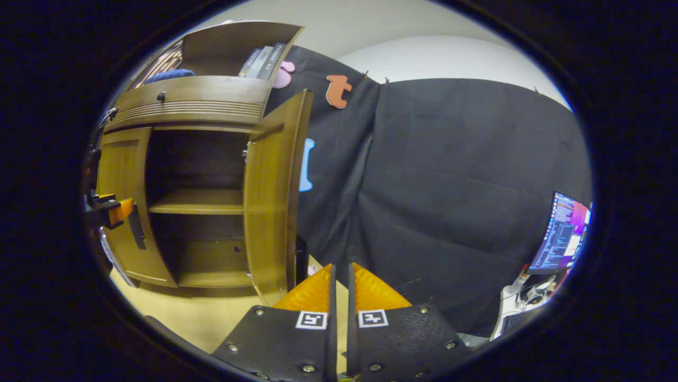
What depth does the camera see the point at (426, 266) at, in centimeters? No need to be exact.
70 cm.
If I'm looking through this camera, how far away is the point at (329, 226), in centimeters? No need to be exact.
105 cm.
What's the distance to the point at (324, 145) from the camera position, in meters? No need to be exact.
0.89 m.
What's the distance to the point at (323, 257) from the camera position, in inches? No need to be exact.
43 in.
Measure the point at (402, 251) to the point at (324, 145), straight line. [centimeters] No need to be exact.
78 cm.
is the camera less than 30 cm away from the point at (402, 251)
No.
